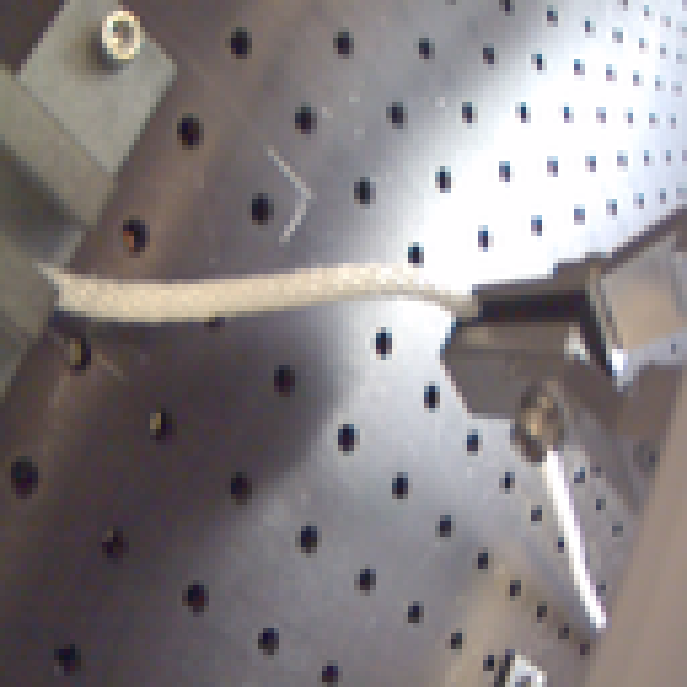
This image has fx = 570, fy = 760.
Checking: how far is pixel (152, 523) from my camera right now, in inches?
5.0
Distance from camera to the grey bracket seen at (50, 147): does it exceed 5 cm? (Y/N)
Y.
